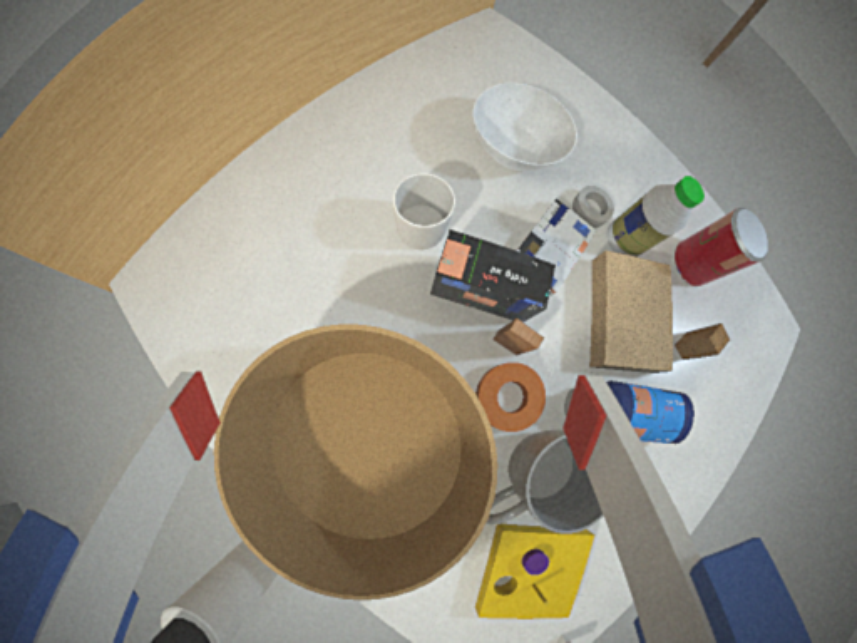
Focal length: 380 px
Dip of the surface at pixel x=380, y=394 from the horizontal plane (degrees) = 0 degrees
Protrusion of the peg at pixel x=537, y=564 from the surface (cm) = 1.3 centimetres
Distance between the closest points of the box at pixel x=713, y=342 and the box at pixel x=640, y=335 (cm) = 3.1 centimetres
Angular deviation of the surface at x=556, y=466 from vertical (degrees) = 90 degrees
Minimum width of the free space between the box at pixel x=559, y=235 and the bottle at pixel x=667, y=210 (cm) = 2.3 centimetres
